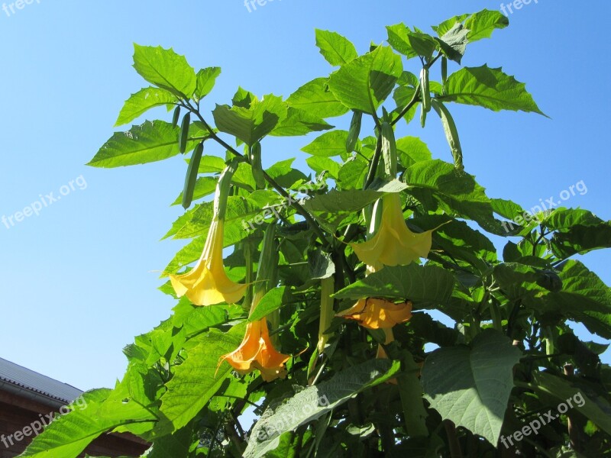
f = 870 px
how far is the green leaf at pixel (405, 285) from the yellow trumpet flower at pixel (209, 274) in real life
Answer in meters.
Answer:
0.330 m
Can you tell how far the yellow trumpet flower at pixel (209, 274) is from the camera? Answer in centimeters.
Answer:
147.1 cm
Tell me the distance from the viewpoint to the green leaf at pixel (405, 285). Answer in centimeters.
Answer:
140.8 cm
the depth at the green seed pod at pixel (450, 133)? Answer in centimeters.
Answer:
151.6 cm
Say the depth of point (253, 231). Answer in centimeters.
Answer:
167.9 cm
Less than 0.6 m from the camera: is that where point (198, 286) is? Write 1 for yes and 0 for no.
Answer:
0
